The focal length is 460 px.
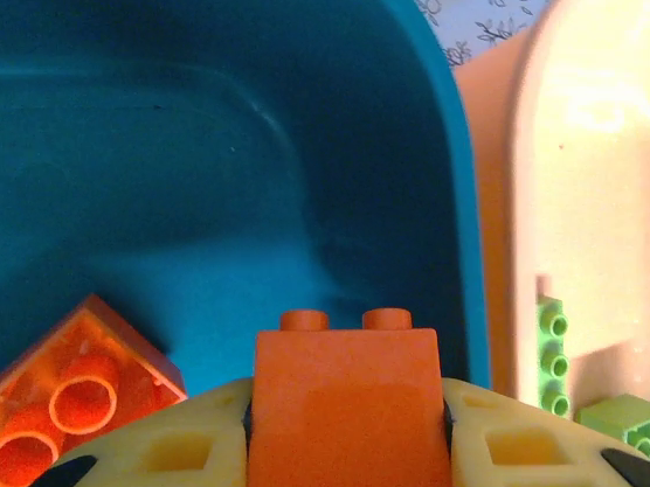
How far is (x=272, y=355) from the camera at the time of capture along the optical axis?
0.242ft

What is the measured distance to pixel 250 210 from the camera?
13.2 centimetres

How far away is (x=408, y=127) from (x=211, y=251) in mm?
67

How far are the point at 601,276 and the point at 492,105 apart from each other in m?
0.131

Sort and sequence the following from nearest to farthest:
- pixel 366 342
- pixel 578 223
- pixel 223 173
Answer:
pixel 366 342 → pixel 223 173 → pixel 578 223

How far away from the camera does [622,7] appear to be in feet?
0.395

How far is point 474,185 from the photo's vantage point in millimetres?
87

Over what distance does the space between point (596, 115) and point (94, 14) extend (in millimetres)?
184

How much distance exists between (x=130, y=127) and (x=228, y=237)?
0.038 meters

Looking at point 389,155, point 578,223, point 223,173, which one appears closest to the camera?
point 389,155

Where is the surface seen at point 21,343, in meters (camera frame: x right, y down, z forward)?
(-0.075, 0.025, 0.115)

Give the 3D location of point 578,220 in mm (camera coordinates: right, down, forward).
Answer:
(105, -10, 185)

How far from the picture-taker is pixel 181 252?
12.7 cm

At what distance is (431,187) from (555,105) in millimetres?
117

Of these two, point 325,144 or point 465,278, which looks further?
point 325,144

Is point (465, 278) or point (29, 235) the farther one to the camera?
point (29, 235)

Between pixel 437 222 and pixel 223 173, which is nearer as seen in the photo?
pixel 437 222

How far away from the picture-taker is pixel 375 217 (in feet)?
0.359

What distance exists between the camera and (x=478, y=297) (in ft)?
0.294

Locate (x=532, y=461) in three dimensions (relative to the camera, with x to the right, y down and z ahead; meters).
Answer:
(0.033, 0.034, 0.071)

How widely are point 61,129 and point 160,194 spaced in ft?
0.091

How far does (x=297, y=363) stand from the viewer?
0.240 feet

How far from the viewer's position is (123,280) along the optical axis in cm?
12.2
